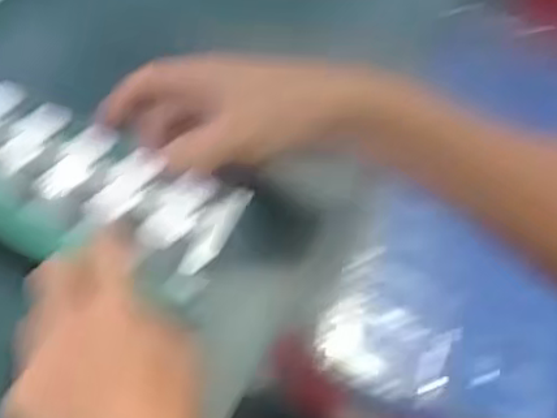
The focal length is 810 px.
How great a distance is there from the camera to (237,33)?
4.354 ft

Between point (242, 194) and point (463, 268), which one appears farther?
point (463, 268)

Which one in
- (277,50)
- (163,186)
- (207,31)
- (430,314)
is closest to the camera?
(163,186)

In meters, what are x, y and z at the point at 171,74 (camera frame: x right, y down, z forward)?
(-0.064, -0.080, 0.480)

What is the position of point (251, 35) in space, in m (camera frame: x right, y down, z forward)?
(-0.049, -0.294, 1.395)

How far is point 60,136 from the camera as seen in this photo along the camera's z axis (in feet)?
1.505

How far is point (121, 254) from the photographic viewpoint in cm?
43.1

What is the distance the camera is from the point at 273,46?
146.0 cm

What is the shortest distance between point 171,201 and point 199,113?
2.39 inches

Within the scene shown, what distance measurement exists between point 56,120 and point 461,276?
38.1cm

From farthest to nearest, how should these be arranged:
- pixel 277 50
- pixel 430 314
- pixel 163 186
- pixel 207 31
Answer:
pixel 277 50 > pixel 207 31 > pixel 430 314 > pixel 163 186

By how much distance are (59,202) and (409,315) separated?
0.352 m

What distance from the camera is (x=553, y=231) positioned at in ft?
1.617

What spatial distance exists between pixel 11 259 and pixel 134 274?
0.072 meters

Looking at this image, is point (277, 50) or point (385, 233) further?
point (277, 50)

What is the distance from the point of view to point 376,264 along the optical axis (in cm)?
70.6

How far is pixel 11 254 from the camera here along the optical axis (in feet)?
1.432

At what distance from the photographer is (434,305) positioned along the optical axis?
704mm

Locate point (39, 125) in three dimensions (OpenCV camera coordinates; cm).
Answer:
(-13.9, -4.9, 45.7)

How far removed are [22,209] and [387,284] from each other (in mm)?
349

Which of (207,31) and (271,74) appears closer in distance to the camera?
(271,74)

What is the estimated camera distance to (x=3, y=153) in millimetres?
446

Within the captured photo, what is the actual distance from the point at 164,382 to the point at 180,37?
90.3 centimetres
